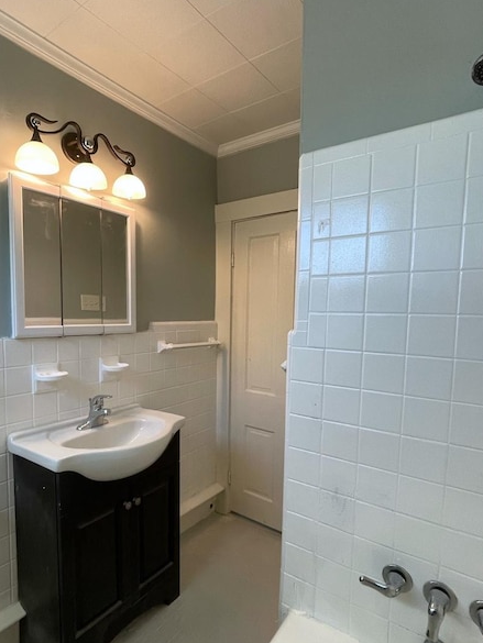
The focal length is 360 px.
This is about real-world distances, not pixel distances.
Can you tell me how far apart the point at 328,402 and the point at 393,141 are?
730 millimetres

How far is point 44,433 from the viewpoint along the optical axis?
4.45 feet

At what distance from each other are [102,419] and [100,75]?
1.54 m

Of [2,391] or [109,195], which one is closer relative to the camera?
[2,391]

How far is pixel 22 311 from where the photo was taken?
1.30 m

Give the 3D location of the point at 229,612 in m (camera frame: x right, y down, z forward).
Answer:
(-0.06, 1.38, 1.58)

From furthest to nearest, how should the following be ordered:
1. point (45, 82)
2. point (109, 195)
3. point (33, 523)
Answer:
point (109, 195)
point (45, 82)
point (33, 523)

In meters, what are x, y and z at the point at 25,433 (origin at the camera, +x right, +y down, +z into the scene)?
(-0.87, 0.45, 1.29)

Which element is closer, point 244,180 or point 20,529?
point 20,529

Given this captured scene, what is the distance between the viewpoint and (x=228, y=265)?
2.40 metres

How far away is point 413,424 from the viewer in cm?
98

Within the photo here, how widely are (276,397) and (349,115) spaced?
1.56m

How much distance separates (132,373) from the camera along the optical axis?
1806 mm

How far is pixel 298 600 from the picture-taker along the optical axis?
1.11m

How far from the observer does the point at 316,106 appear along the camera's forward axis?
1.14 m

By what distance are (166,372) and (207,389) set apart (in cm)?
41

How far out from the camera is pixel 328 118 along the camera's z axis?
3.68 feet

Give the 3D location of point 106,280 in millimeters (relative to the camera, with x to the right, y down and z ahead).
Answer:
(-668, -190, 1678)

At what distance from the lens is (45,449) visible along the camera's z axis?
1.18 metres

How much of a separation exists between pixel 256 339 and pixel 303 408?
1.22 m

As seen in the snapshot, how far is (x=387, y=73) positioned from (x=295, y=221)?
115 cm

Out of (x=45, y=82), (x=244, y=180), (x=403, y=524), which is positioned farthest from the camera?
(x=244, y=180)

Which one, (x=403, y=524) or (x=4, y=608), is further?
(x=4, y=608)
